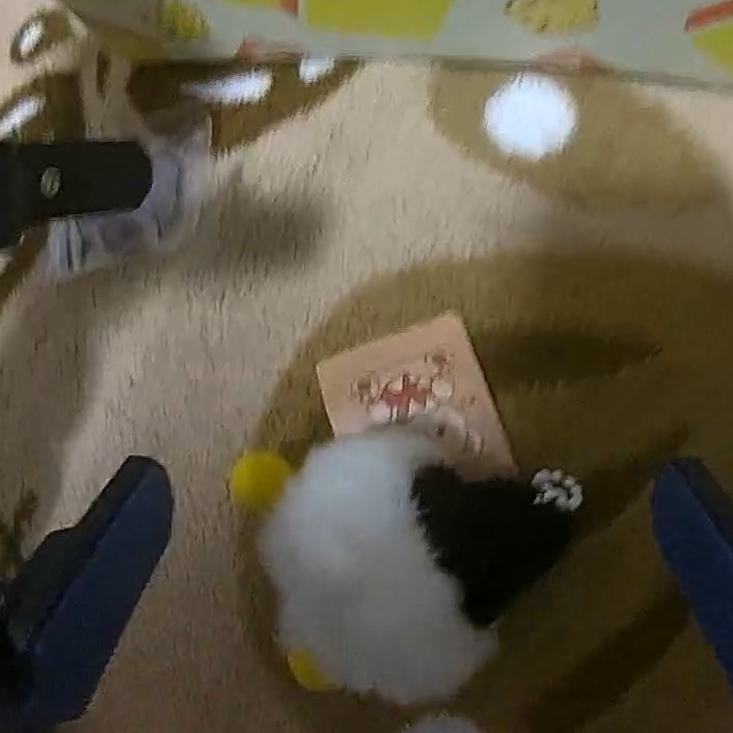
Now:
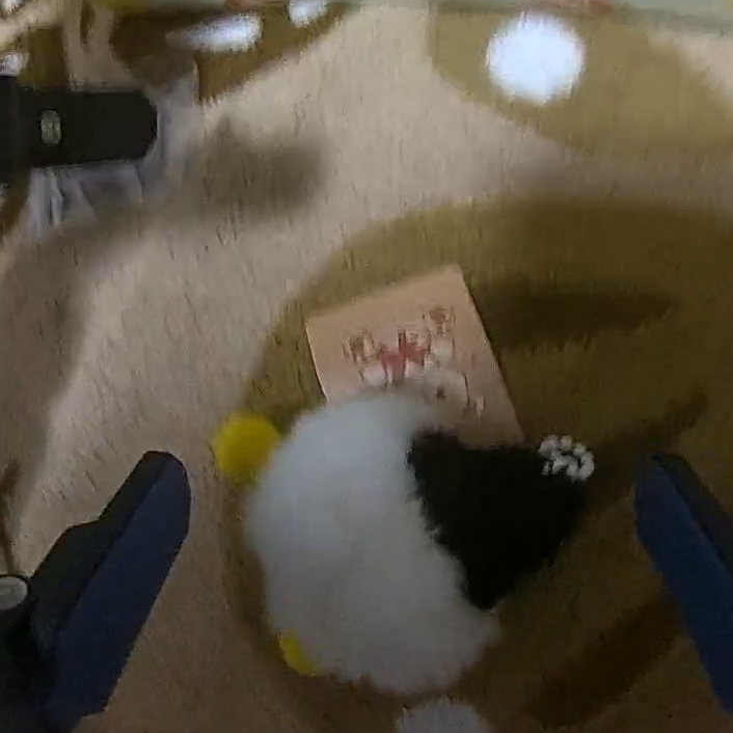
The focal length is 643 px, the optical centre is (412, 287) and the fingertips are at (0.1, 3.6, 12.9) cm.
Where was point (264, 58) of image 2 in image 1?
[274, 114]
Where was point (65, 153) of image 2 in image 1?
[70, 205]
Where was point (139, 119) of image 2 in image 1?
[138, 177]
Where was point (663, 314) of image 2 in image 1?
[648, 356]
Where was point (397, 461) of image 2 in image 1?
[401, 492]
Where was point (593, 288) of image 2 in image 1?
[584, 332]
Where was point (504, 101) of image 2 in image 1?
[501, 158]
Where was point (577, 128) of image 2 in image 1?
[570, 182]
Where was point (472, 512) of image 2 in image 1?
[470, 538]
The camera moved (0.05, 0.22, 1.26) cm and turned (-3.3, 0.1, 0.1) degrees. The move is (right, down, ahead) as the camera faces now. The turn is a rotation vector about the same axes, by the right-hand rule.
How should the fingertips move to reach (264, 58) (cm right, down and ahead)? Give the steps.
Match in image 1: (274, 114)
Lens distortion: too large to triangulate
Depth by eye ≈ 18.9 cm
Right of the camera ≈ -4.6 cm
Down from the camera ≈ -7.2 cm
Offset = (right, down, depth) − fingertips = (-4.6, -7.2, 18.9) − (0.1, 3.6, 12.9) = (-4.7, -10.8, 6.0) cm
Between the fingers? no
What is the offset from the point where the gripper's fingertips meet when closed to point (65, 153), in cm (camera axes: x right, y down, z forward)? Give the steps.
Match in image 1: (70, 205)
Lens distortion: too large to triangulate
Depth by eye ≈ 12.4 cm
Right of the camera ≈ -7.6 cm
Down from the camera ≈ -3.0 cm
Offset = (right, down, depth) − fingertips = (-7.6, -3.0, 12.4) − (0.1, 3.6, 12.9) = (-7.7, -6.6, -0.5) cm
Between the fingers? no
